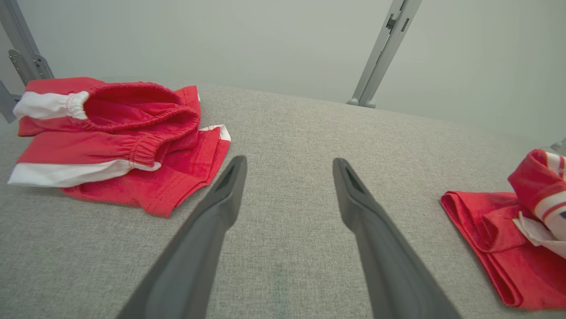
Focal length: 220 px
the point at (491, 26) depth (m)	0.578
distance from the point at (281, 60) to the point at (227, 252) (m)	0.573
distance from camera to the point at (224, 301) (m)	0.146
the point at (468, 30) depth (from camera) (m)	0.586
the point at (281, 60) distance from viewpoint (m)	0.624
